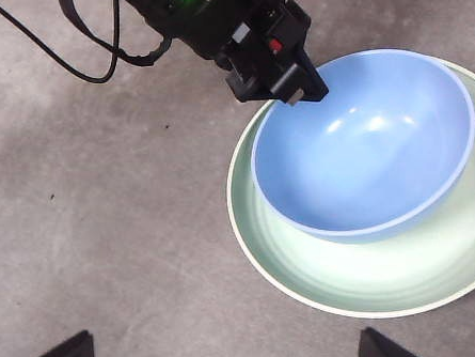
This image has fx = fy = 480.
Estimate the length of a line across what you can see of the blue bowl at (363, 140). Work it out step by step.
Physical span ≈ 13.7 cm
Edge pixels: (281, 214), (456, 76)
Apparent span = sqrt((456 - 281)^2 + (214 - 76)^2) = 223 px
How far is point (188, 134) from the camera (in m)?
0.417
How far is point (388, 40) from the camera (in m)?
0.395
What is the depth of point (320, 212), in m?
0.340
